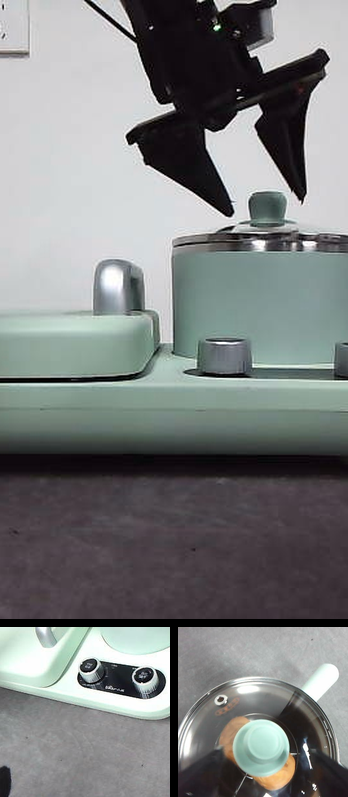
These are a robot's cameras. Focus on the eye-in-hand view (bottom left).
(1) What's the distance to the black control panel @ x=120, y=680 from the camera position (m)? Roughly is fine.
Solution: Measured from the camera, the black control panel @ x=120, y=680 is 0.41m away.
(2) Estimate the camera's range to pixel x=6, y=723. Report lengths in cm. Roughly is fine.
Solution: Along the camera's viewing axis, pixel x=6, y=723 is 53cm out.
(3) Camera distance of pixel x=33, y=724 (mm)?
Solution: Seen from the camera, pixel x=33, y=724 lies at a depth of 503mm.
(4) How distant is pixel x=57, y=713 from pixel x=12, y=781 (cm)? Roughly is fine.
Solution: The direct distance between pixel x=12, y=781 and pixel x=57, y=713 works out to 12cm.
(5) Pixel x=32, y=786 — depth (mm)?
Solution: Seen from the camera, pixel x=32, y=786 lies at a depth of 442mm.
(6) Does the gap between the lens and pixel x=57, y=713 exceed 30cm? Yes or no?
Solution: Yes.
